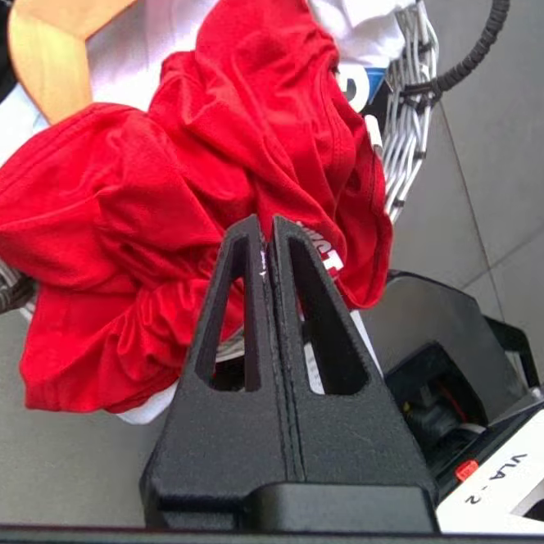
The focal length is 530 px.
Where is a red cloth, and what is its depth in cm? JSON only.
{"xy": [115, 198], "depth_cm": 28.7}
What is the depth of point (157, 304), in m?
0.309
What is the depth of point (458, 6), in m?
0.872
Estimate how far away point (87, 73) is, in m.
0.335
